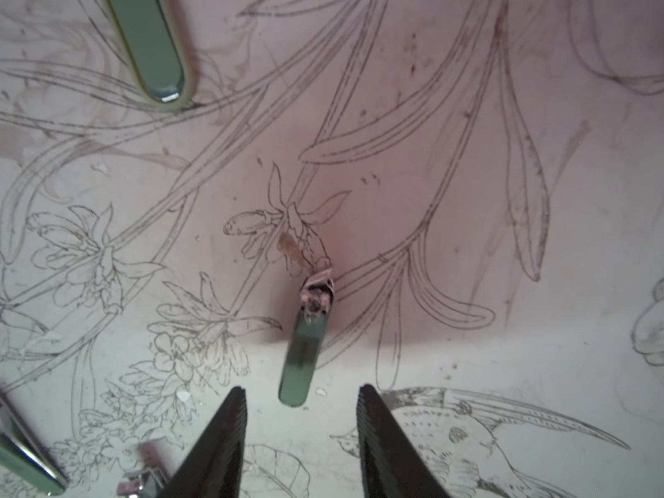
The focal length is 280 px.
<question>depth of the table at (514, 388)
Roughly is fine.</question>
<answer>12 cm</answer>
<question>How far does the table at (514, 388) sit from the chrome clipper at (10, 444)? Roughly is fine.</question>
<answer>22 cm</answer>
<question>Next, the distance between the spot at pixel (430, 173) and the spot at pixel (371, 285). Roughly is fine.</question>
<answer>4 cm</answer>
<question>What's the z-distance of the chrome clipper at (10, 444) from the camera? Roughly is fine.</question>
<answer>11 cm</answer>
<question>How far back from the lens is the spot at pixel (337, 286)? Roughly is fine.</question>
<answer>11 cm</answer>
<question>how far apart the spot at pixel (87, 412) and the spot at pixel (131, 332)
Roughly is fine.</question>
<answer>5 cm</answer>
